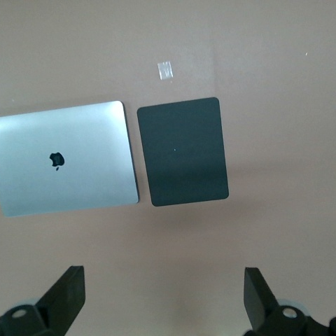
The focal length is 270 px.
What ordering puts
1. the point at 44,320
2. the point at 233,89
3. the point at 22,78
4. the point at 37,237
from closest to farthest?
1. the point at 44,320
2. the point at 233,89
3. the point at 22,78
4. the point at 37,237

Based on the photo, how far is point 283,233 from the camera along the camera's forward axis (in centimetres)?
56.2

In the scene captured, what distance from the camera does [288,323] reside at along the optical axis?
95 mm

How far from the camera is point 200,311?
62.0cm

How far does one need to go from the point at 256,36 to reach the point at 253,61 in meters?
0.043

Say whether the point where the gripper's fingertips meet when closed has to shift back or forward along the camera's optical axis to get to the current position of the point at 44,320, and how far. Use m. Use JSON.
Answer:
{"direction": "back", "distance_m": 0.051}

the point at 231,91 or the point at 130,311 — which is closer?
the point at 231,91

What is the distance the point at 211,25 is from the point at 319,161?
0.334 metres

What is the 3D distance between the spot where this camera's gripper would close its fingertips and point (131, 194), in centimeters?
41.2

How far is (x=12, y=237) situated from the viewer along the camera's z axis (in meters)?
0.628

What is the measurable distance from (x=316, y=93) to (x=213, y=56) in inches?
8.09

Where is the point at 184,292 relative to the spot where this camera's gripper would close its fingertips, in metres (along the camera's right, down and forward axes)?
(0.039, 0.220, 0.450)

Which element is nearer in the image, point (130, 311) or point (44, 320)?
point (44, 320)

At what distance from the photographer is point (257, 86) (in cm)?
50.7

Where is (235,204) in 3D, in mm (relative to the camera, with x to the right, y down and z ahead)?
(141, 77, 559)

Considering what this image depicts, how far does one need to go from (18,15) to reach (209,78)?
0.380 metres

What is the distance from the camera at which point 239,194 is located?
21.82 inches

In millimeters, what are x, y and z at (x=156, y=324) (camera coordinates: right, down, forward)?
(-27, 372, 639)

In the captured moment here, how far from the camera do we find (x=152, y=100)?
534mm

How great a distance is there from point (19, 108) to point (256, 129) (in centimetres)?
47.9

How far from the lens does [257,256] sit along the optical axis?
0.578 metres

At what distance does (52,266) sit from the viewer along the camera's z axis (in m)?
0.633

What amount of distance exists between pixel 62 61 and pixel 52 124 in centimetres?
12.2

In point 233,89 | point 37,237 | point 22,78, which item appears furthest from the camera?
point 37,237

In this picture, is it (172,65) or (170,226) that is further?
(170,226)

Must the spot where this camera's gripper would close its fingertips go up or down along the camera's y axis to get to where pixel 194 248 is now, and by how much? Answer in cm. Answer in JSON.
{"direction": "down", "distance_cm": 11.1}

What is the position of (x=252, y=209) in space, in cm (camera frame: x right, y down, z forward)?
(17.6, 8.7, 55.8)
